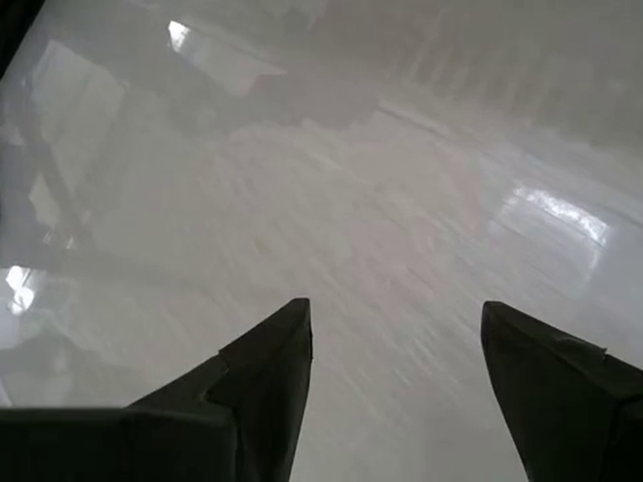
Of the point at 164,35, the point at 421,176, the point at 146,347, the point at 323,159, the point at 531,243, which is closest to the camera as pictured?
the point at 531,243

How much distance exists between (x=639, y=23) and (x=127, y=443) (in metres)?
0.267

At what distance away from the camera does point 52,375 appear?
37.7cm

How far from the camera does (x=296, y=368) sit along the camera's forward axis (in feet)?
0.292

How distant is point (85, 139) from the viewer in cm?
43.4

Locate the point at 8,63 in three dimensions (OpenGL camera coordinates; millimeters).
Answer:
(-381, 218, -560)

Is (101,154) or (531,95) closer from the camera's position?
(531,95)

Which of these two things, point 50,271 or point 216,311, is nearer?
point 216,311

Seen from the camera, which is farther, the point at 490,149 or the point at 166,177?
the point at 166,177

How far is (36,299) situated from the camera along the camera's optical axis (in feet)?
1.362

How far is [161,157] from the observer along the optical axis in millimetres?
367

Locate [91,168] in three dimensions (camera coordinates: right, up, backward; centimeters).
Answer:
(-21.1, 6.8, -41.6)

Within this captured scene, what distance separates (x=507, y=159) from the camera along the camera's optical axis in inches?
8.61

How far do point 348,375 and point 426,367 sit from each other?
0.148 ft

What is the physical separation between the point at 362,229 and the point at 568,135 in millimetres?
120

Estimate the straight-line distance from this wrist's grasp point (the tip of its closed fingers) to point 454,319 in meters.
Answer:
0.119

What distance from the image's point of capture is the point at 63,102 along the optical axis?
0.471 meters

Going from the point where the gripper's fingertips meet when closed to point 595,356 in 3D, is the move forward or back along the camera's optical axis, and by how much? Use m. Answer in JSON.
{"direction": "back", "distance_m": 0.038}

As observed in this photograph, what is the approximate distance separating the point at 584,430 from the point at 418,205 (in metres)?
0.184

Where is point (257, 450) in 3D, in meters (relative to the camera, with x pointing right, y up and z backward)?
(-0.010, -0.033, -0.068)

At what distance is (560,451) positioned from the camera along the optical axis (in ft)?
0.227

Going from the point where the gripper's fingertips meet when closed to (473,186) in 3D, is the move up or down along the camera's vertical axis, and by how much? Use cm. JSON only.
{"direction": "up", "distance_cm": 4.8}

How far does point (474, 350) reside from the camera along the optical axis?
0.678 feet

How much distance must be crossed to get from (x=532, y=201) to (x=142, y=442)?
211 mm

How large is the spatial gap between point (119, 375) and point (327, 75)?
0.267 metres

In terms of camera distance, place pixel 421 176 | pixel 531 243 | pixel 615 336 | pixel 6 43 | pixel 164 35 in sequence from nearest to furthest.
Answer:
pixel 615 336
pixel 531 243
pixel 421 176
pixel 164 35
pixel 6 43

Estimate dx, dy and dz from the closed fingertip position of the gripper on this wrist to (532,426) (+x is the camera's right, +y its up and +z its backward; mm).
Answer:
(20, -16, 30)
